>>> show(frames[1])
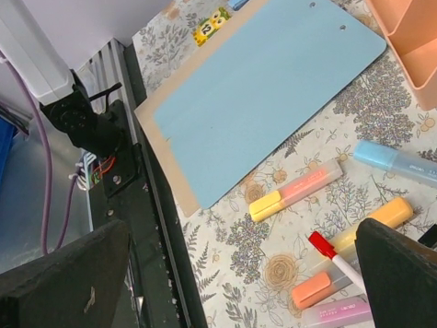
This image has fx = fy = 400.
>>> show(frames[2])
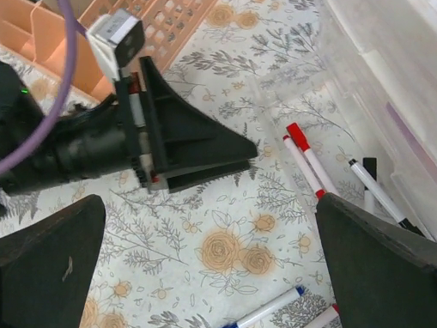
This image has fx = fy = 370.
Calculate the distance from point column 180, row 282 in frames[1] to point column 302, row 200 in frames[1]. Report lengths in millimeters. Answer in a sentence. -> The distance is about 194 millimetres.
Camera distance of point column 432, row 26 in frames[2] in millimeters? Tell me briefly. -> Somewhere near 183 millimetres.
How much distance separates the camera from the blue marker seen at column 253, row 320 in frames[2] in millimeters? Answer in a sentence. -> I'd estimate 362 millimetres.
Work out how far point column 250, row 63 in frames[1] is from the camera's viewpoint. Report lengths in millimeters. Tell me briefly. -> Somewhere near 583 millimetres.
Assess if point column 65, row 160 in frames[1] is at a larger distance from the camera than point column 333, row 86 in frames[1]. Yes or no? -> yes
